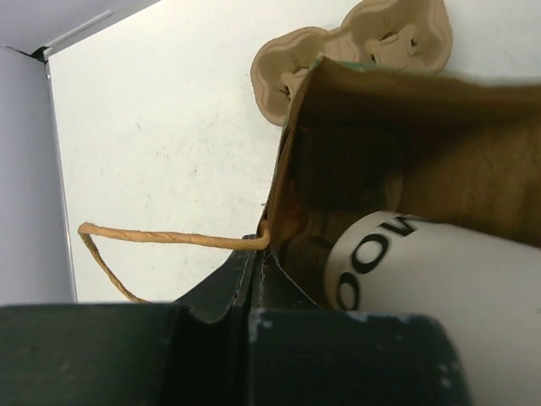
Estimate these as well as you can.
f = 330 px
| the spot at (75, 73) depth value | 0.60 m |
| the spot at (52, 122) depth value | 0.63 m |
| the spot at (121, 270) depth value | 0.55 m |
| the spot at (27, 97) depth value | 0.64 m |
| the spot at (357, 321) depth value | 0.03 m |
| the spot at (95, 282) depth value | 0.58 m |
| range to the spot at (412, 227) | 0.14 m |
